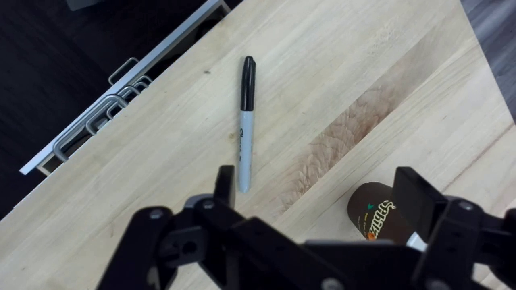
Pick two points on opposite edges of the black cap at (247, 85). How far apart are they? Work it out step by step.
True size ~ 5.0 cm
Endpoints: (247, 110), (249, 56)
Apparent size = sqrt((249 - 247)**2 + (110 - 56)**2) = 54 px
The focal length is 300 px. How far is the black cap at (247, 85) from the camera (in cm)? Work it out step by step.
Depth = focal length * true size / apparent size = 300 * 5.0 / 54 = 27.8 cm
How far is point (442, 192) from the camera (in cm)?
39.1
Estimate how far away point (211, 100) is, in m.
0.283
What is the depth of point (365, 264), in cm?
8.7
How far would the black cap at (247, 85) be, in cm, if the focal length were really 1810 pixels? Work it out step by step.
Depth = focal length * true size / apparent size = 1810 * 5.0 / 54 = 167.6 cm
